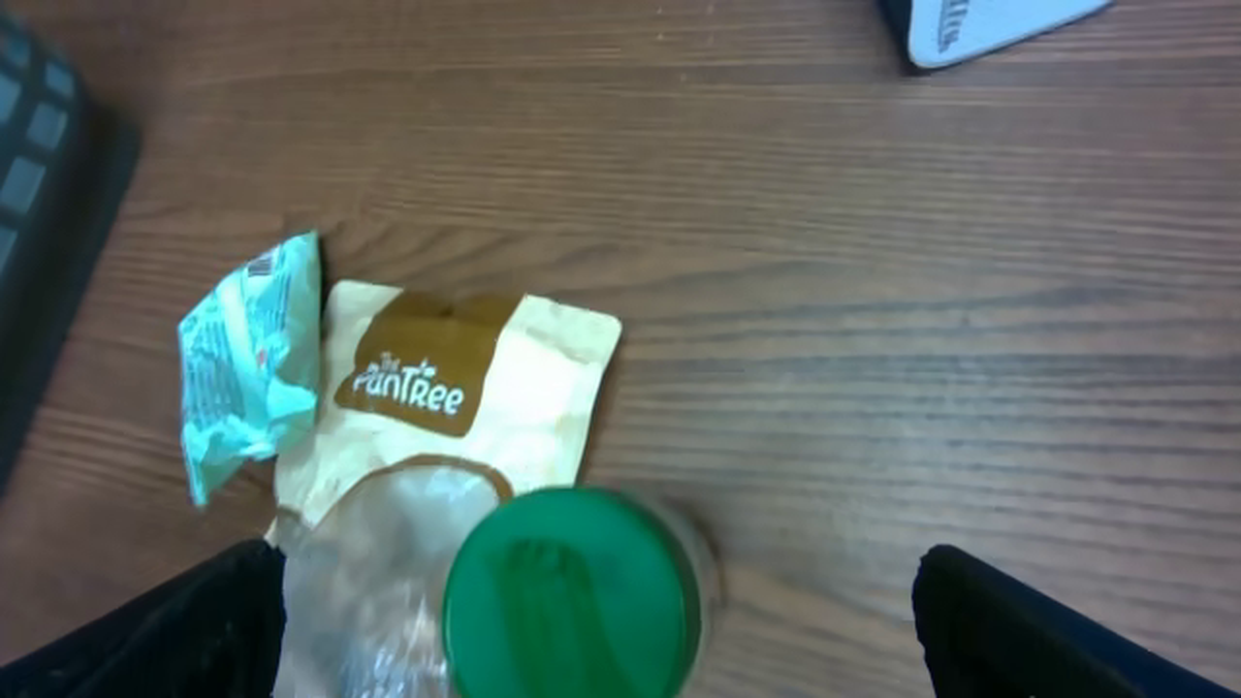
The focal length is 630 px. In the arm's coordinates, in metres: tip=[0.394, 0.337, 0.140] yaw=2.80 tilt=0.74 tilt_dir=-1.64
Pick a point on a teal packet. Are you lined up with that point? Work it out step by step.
Teal packet: at (247, 336)
Going straight down, the gripper lands at: (678, 556)
Error right in the image ≈ -0.189 m
Error up in the image ≈ 0.084 m
Image right, in the arm's axes = (cos(yaw), sin(yaw)) = (cos(2.80), sin(2.80)) = (-0.942, 0.335)
Image up, in the arm's axes = (-sin(yaw), cos(yaw)) = (-0.335, -0.942)
Move = error right × image right + error up × image up = -0.189 × (-0.942, 0.335) + 0.084 × (-0.335, -0.942) = (0.150, -0.142) m
Target = tip + move = (0.394, 0.337) + (0.150, -0.142) = (0.544, 0.195) m
Distance to move = √(0.150² + (-0.142)²) = 0.207 m
Lined up (within 0.02 m)? 0.207 ≥ 0.02, so no
